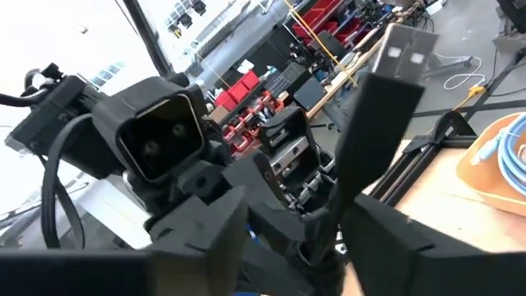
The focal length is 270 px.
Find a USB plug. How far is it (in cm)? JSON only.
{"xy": [408, 43], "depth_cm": 6.6}
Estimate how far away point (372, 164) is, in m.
0.075
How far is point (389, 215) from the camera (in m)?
0.076
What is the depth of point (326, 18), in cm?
408.6
